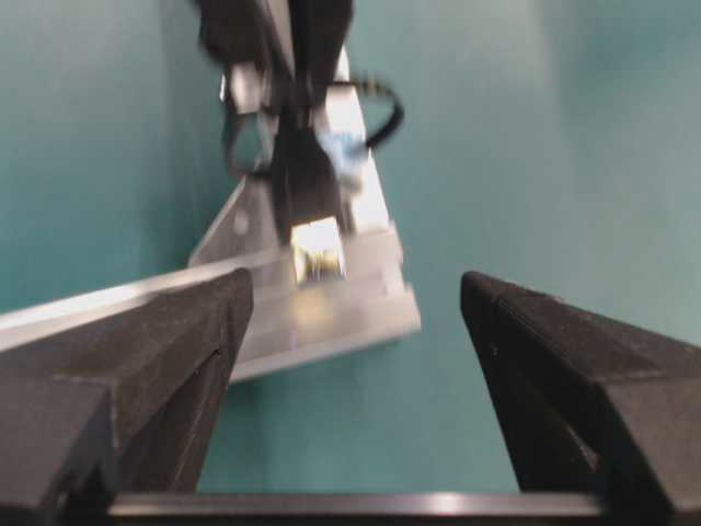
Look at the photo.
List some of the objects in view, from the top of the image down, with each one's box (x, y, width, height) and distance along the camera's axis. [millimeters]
black plastic part: [195, 0, 77, 72]; 149 mm
black plastic part: [289, 0, 64, 85]; 164 mm
black plastic part: [271, 115, 72, 128]; 167 mm

